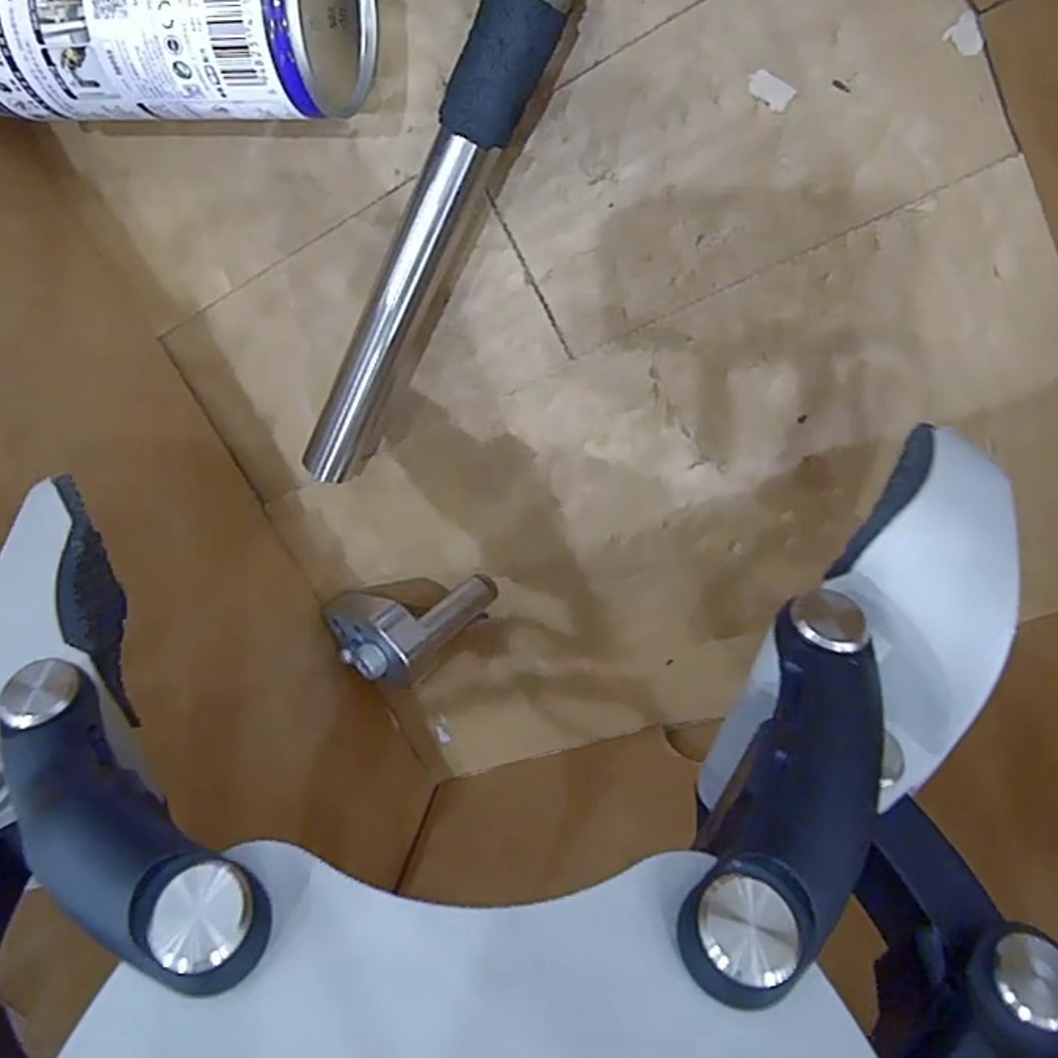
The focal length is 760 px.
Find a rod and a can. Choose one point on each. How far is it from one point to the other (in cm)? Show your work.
Rod: pixel (510, 32), depth ≈ 16.5 cm
Can: pixel (144, 5), depth ≈ 15.1 cm
Offset in the image plane ≈ 7.5 cm
Depth offset = 16.5 - 15.1 = 1.4 cm
Straight-line distance = √(offset in the image plane² + depth offset²) = √(7.5² + 1.4²) = 7.6 cm
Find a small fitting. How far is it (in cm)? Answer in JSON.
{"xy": [403, 635], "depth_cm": 22.8}
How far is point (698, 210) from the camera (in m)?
0.180
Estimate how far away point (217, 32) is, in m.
0.151
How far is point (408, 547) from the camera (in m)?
0.230
